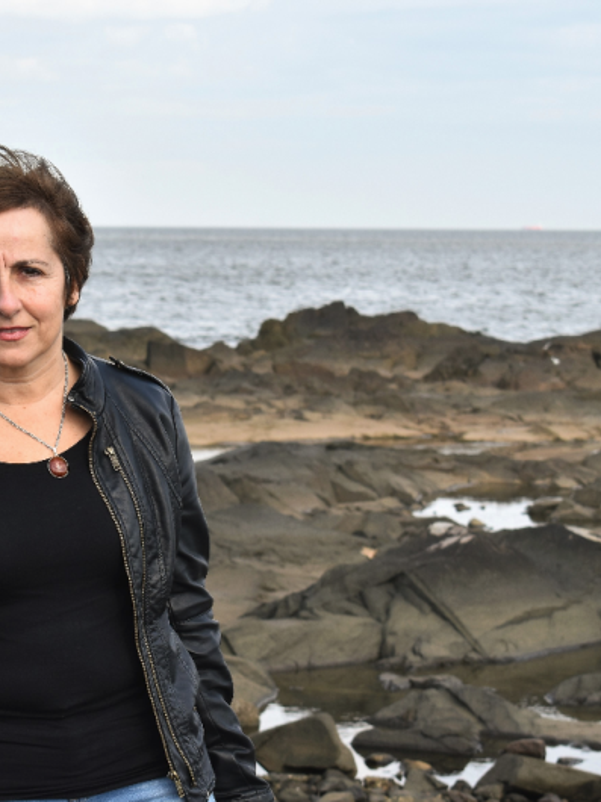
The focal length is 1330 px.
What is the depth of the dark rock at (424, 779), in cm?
598.4
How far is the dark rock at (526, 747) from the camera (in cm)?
637.5
